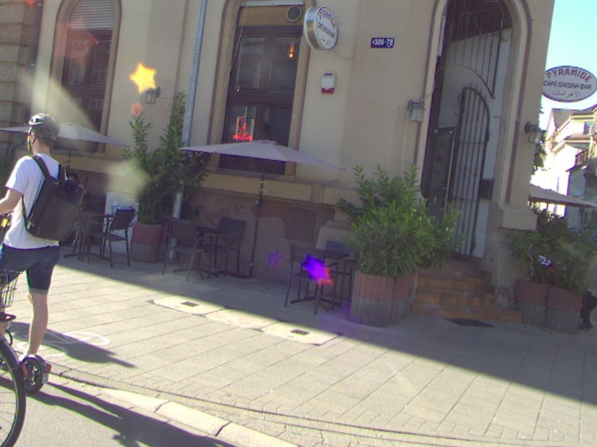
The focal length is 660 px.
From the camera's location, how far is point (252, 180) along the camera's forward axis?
10.9 metres

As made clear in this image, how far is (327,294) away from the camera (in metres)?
10.2

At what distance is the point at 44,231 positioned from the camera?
441cm

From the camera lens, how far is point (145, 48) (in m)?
12.0

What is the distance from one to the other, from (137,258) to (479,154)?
594 cm

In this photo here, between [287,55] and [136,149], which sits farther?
[287,55]

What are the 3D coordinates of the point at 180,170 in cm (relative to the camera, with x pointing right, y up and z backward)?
(-198, 84, -1075)

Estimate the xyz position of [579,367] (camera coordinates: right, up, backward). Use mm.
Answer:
(3182, -1587, -8213)

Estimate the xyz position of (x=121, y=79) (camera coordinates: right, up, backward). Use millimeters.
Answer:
(-3402, 2679, -12203)

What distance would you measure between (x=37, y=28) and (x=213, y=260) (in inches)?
256

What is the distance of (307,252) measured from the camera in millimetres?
8606

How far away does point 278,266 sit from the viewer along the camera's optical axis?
10.9 metres

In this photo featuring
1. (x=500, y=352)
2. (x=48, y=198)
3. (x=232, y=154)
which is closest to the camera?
(x=48, y=198)

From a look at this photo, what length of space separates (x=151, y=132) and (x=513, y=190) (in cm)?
621

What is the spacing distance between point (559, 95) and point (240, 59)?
5654mm

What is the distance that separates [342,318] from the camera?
8.69 m

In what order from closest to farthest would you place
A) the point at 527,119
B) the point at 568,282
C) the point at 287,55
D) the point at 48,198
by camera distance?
1. the point at 48,198
2. the point at 568,282
3. the point at 527,119
4. the point at 287,55

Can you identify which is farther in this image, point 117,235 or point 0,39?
point 0,39

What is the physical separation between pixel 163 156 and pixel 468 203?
5.24 meters

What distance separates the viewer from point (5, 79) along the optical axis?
13.2m

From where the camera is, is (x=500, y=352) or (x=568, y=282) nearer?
(x=500, y=352)

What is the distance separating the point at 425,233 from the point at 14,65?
31.0 ft

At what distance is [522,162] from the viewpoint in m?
11.1
